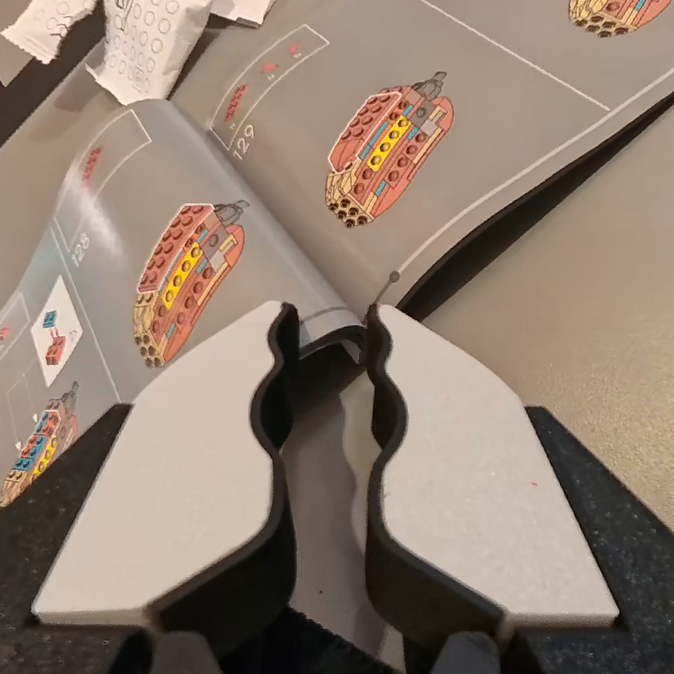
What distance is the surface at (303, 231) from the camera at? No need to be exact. About 18 centimetres.
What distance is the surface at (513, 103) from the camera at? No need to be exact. About 17 centimetres.
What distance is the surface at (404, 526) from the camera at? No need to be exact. About 7 centimetres.
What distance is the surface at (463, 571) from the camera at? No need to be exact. About 7 centimetres.
